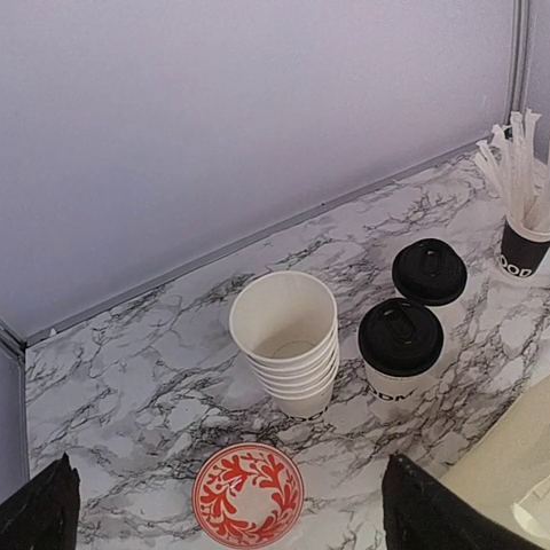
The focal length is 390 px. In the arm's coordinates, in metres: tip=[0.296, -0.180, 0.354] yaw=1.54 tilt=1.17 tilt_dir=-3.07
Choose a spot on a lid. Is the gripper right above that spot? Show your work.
Lid: at (400, 332)
Spot straight below the gripper: (309, 541)
Error right in the picture ~ 0.117 m
Error up in the picture ~ 0.174 m
Picture right, in the arm's axes = (cos(yaw), sin(yaw)) = (cos(1.54), sin(1.54)) = (0.031, 1.000)
Picture up, in the arm's axes = (-sin(yaw), cos(yaw)) = (-1.000, 0.031)
Move = error right * picture right + error up * picture up = 0.117 * (0.031, 1.000) + 0.174 * (-1.000, 0.031) = (-0.170, 0.122) m
New position = tip + move = (0.296, -0.180) + (-0.170, 0.122) = (0.126, -0.058) m
Length of the move = sqrt((-0.170)**2 + 0.122**2) = 0.209 m
Lined up (within 0.02 m)? 0.209 >= 0.02, so no
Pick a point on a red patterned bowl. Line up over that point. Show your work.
Red patterned bowl: at (248, 487)
Spot straight below the gripper: (309, 541)
Error right in the picture ~ -0.063 m
Error up in the picture ~ 0.067 m
Picture right, in the arm's axes = (cos(yaw), sin(yaw)) = (cos(1.54), sin(1.54)) = (0.031, 1.000)
Picture up, in the arm's axes = (-sin(yaw), cos(yaw)) = (-1.000, 0.031)
Move = error right * picture right + error up * picture up = -0.063 * (0.031, 1.000) + 0.067 * (-1.000, 0.031) = (-0.069, -0.061) m
New position = tip + move = (0.296, -0.180) + (-0.069, -0.061) = (0.227, -0.241) m
Length of the move = sqrt((-0.069)**2 + (-0.061)**2) = 0.092 m
Lined up before moving (within 0.02 m)? 0.092 >= 0.02, so no
